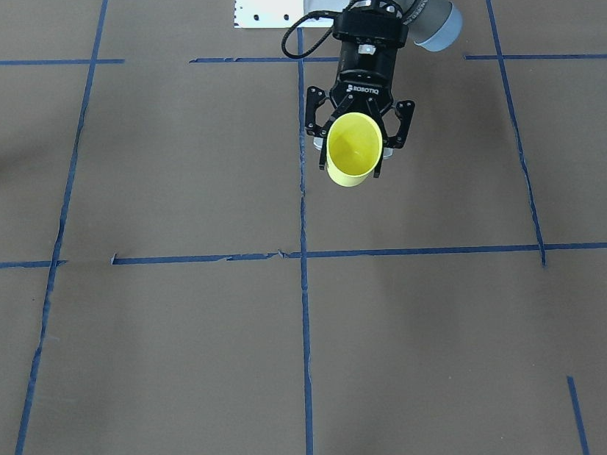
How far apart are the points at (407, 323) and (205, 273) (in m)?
0.331
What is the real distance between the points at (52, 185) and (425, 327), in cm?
66.6
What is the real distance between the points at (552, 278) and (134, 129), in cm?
77.0
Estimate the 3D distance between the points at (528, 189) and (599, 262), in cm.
16.6
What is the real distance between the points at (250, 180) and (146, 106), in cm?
25.0
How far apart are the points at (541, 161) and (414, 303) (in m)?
0.363
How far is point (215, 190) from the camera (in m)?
0.878
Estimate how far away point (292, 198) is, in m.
0.875
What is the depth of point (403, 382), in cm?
76.1
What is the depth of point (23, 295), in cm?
78.7
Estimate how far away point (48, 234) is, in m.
0.833
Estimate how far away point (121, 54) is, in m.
0.978
